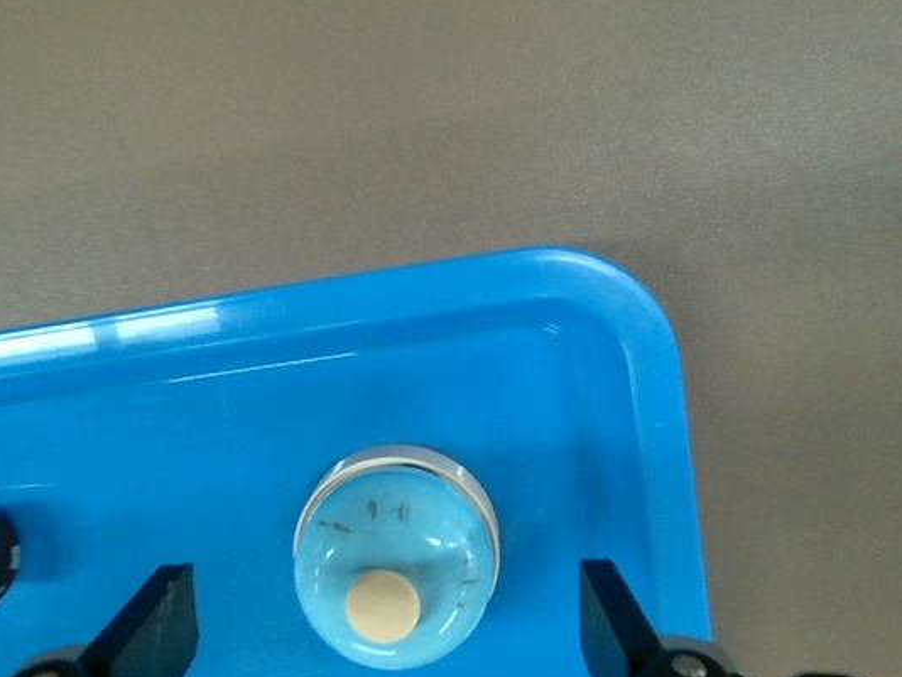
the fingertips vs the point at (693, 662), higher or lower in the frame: Higher.
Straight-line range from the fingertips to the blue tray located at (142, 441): 4 inches.
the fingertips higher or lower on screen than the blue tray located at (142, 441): Lower.
